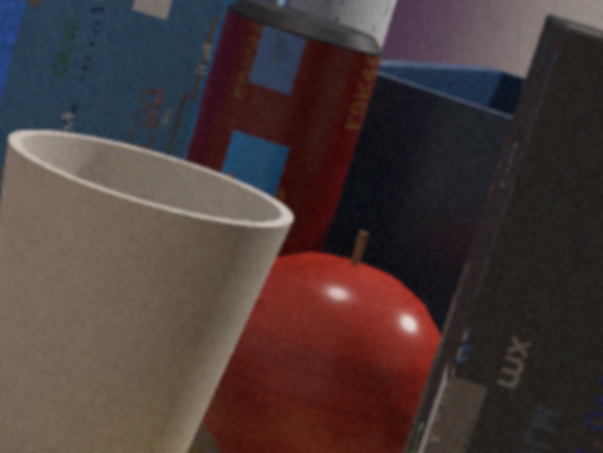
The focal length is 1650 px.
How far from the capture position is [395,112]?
22.88 inches

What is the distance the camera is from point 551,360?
0.335m

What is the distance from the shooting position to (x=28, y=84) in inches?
24.24

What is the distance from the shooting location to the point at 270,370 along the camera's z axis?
467 millimetres

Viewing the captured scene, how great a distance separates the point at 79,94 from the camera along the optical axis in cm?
61.5

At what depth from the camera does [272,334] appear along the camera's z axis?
1.539 ft

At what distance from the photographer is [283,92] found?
0.518 meters
